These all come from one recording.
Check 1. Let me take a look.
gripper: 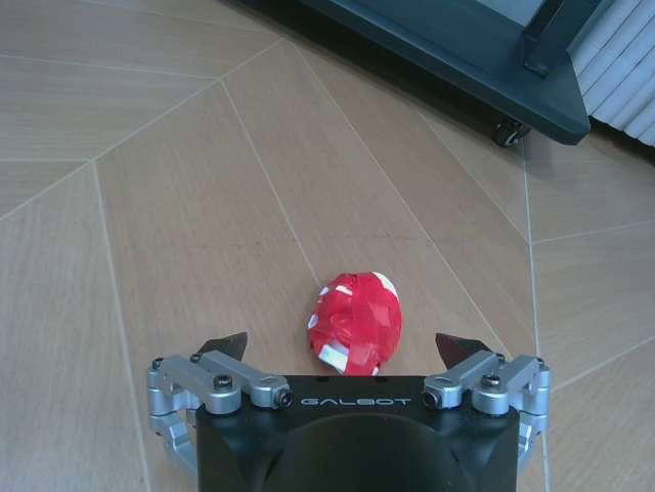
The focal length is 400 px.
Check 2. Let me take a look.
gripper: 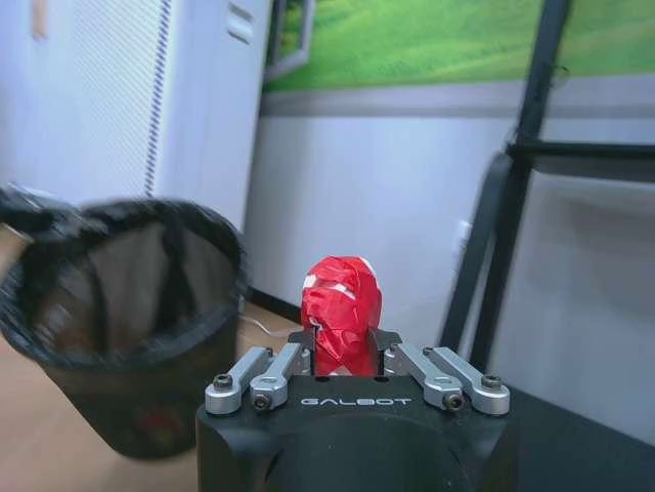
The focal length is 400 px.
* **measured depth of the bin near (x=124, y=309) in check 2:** 50 centimeters
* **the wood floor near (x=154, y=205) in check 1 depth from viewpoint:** 31 centimeters
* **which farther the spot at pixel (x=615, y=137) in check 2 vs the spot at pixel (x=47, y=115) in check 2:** the spot at pixel (x=47, y=115) in check 2
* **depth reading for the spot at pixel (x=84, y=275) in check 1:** 26 centimeters
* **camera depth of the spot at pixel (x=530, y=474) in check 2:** 61 centimeters
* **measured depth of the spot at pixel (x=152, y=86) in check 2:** 90 centimeters
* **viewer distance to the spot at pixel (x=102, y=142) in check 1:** 33 centimeters
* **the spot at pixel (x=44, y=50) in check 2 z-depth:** 145 centimeters
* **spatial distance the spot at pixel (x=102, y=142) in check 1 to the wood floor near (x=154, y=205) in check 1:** 8 centimeters
